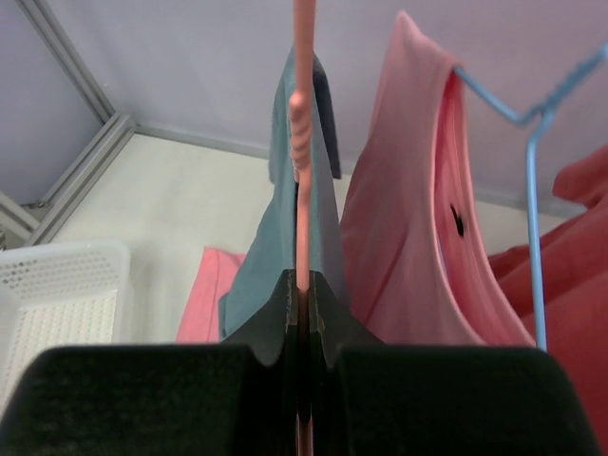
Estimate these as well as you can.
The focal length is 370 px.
The point at (408,189) is how far from the spot at pixel (219,56)? Answer: My estimate is 18in.
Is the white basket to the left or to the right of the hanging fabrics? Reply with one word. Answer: Left
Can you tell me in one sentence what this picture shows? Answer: A dark gripper is in front of some hanging fabric in pink, grey-blue and red, with a white basket on a pale surface to the left.
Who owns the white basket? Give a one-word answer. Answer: Unknown
